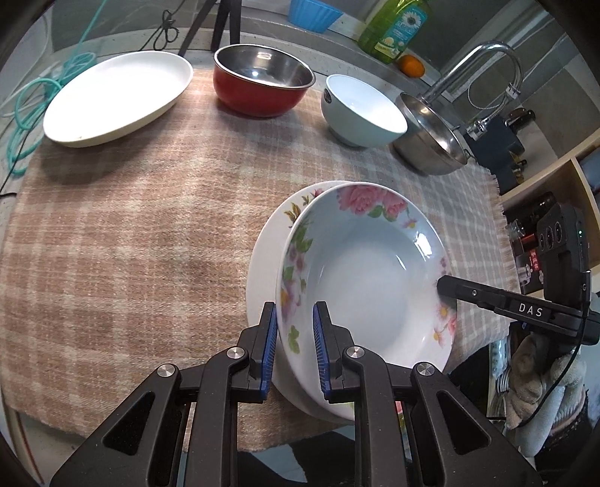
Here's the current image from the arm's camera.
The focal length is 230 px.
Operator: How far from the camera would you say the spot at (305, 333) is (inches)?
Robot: 5.1
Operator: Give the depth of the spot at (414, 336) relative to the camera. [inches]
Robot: 6.9
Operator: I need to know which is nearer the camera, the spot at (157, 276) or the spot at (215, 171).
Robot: spot at (157, 276)
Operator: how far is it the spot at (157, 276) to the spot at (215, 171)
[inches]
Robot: 3.9
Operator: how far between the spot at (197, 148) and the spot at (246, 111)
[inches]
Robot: 2.6
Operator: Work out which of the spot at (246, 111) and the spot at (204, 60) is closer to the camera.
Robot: spot at (246, 111)
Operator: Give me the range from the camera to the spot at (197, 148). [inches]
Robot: 7.1
